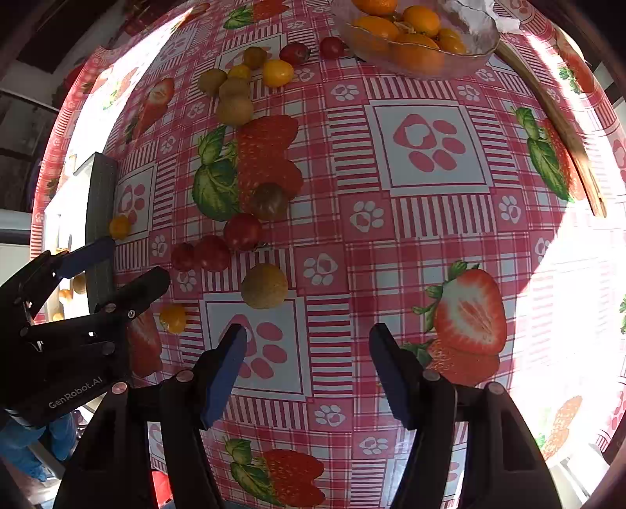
Depth of the spot at pixel column 192, row 325 minus depth of the spot at pixel column 328, row 445?

2.5 cm

Depth of the spot at pixel column 241, row 426 minus depth of the spot at pixel column 497, row 233?

3.6 cm

The spot at pixel column 118, row 291 is less than 4.6 cm from camera, true?

no

depth from camera for the spot at pixel column 485, row 161

11.2 cm

For this image, is the spot at pixel column 312, row 310 less than 20 cm away from the camera?

yes

what is distance between the spot at pixel column 192, row 325 and the spot at pixel column 241, row 426

8.5 cm

What is the Euclidean distance between the spot at pixel column 497, row 233 and the spot at pixel column 328, row 445?

17.6 cm

